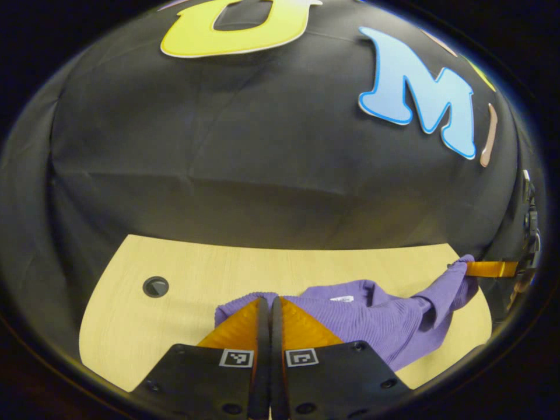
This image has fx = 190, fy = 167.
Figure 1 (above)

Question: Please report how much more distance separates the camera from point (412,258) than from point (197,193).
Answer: roughly 12.3 cm

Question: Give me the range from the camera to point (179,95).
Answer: roughly 24.7 cm

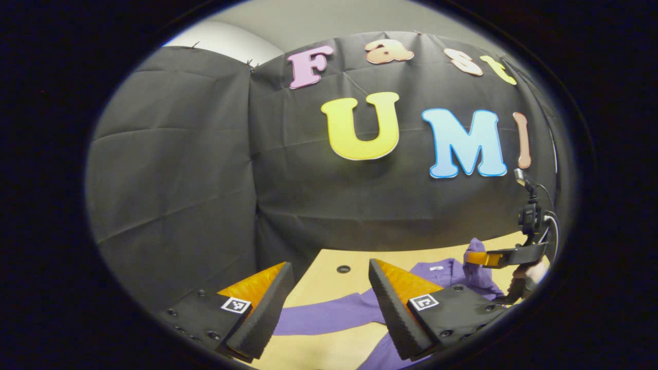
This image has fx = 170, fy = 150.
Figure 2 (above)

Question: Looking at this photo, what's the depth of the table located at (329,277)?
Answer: roughly 54.8 cm

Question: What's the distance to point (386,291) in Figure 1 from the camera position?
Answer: roughly 34.5 cm

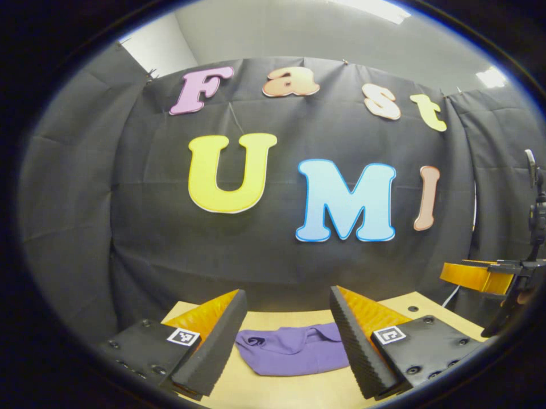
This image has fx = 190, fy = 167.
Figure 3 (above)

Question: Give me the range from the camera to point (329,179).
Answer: roughly 63.5 cm

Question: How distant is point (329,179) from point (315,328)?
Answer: roughly 61.7 cm

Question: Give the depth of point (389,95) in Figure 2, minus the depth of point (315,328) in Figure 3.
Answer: 13.5 cm

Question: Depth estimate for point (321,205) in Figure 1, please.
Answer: roughly 37.5 cm

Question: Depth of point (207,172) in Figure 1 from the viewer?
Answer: roughly 32.1 cm

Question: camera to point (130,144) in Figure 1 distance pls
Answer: roughly 27.3 cm

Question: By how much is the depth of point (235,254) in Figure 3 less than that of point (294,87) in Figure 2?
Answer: 15.5 cm

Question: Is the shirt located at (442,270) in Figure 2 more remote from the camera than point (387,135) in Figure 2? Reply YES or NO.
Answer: NO

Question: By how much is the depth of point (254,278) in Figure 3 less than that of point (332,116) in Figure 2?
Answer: 11.2 cm

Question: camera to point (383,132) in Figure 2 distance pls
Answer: roughly 65.8 cm

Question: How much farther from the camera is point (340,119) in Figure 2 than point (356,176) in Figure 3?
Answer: 9.7 cm

